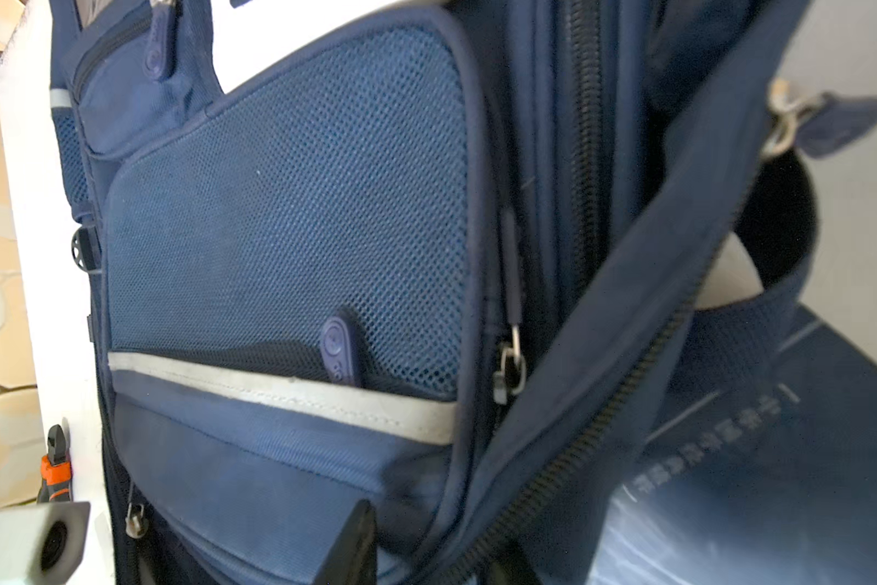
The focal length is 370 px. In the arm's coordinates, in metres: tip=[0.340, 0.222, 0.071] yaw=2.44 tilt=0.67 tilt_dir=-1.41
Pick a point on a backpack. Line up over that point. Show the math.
Backpack: at (396, 250)
Where the gripper would land: (419, 523)
Gap right in the image ≈ -0.007 m
Gap up in the image ≈ 0.066 m
Image right, in the arm's axes = (cos(yaw), sin(yaw)) = (cos(2.44), sin(2.44)) = (-0.764, 0.645)
Image up, in the arm's axes = (-sin(yaw), cos(yaw)) = (-0.645, -0.764)
Move = gap right × image right + gap up × image up = -0.007 × (-0.764, 0.645) + 0.066 × (-0.645, -0.764) = (-0.037, -0.055) m
Target = tip + move = (0.340, 0.222) + (-0.037, -0.055) = (0.303, 0.167) m
Length of the move = √((-0.037)² + (-0.055)²) = 0.066 m
Lined up already (within 0.02 m)? 0.066 ≥ 0.02, so no
